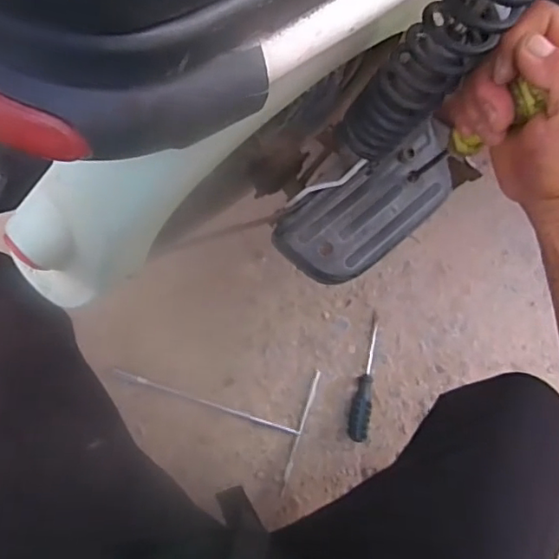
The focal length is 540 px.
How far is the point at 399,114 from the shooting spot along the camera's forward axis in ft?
1.184

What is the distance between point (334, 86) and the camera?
45.2 cm

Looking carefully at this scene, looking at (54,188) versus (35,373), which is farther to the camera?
(35,373)

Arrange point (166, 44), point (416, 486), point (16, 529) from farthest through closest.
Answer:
point (416, 486)
point (16, 529)
point (166, 44)

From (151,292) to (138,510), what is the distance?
378 millimetres

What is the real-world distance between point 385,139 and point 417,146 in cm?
12.6

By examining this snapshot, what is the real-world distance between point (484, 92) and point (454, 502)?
0.396 m

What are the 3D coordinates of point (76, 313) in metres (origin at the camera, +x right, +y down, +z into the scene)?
(-0.301, 0.050, 0.801)

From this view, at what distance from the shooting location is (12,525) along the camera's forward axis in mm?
443

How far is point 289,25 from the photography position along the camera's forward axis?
146mm

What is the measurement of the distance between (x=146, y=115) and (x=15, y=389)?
411mm

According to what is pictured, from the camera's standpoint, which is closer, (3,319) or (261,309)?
(3,319)

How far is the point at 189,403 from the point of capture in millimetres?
807

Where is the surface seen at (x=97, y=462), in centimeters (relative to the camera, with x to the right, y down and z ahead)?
(-16.3, 16.3, 48.4)

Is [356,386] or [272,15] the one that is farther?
[356,386]

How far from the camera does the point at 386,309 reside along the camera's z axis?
2.743ft

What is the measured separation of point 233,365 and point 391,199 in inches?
15.77

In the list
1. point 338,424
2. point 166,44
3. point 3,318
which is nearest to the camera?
point 166,44

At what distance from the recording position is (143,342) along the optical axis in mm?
814

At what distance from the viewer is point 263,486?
802 millimetres

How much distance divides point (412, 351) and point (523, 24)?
592 mm

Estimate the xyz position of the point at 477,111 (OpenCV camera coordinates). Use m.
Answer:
(0.123, -0.104, 0.337)

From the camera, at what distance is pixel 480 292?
881mm
